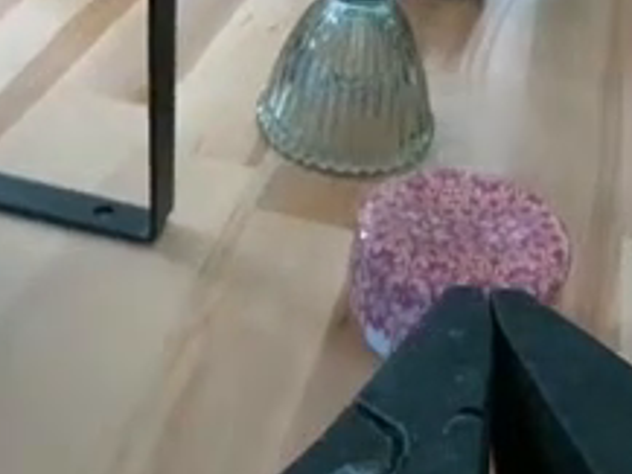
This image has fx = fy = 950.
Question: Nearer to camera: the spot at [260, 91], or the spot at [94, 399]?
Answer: spot at [94, 399]

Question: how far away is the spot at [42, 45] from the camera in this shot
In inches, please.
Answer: 15.7

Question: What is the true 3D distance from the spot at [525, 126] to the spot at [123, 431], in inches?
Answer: 8.4

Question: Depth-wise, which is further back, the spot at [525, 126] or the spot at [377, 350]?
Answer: spot at [525, 126]

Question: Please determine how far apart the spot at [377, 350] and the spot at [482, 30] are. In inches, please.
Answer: 8.9

